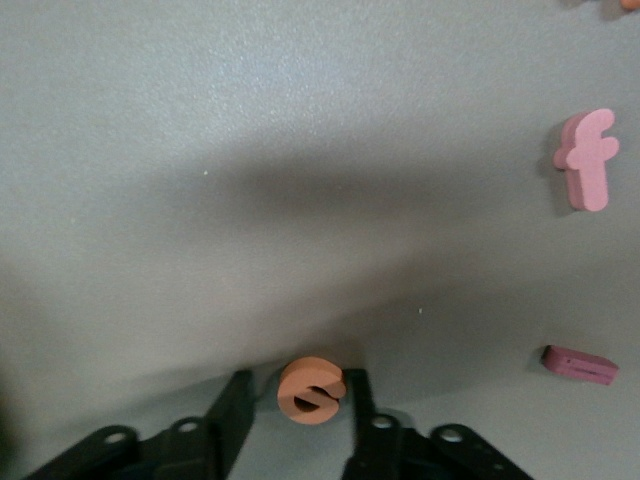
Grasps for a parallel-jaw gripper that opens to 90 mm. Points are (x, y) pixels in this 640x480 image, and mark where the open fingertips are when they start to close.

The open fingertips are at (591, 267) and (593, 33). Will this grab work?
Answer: Yes

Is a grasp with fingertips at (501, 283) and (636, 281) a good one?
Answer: No

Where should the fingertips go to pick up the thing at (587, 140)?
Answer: [[575, 242], [596, 69]]

